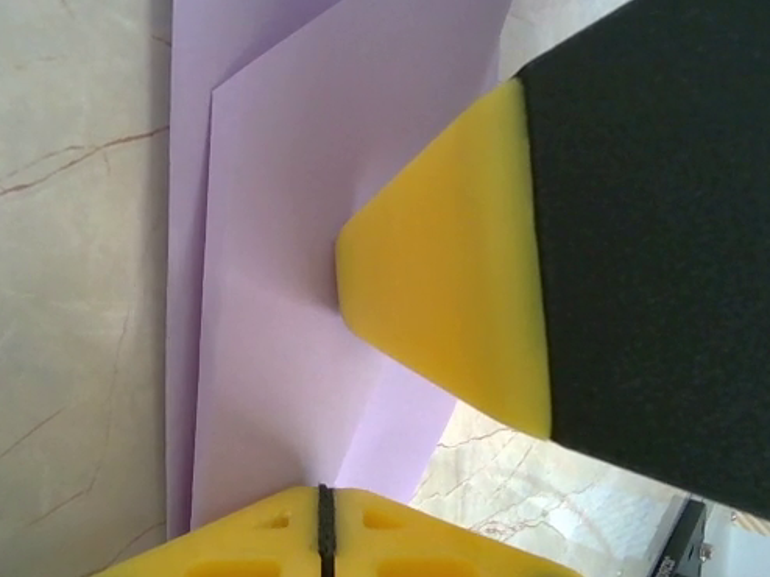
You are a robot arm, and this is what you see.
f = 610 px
Prompt: What's the left-right and up-down distance between where the gripper is pointing and the paper located at (321, 119)?
A: left: 0.1 cm, up: 5.4 cm
B: left: 0.1 cm, down: 5.4 cm
Response: A

Prompt: Could you estimate how far the paper located at (321, 119) is from the camera?
A: 4.8 cm
B: 9.9 cm
C: 2.3 cm
Response: B

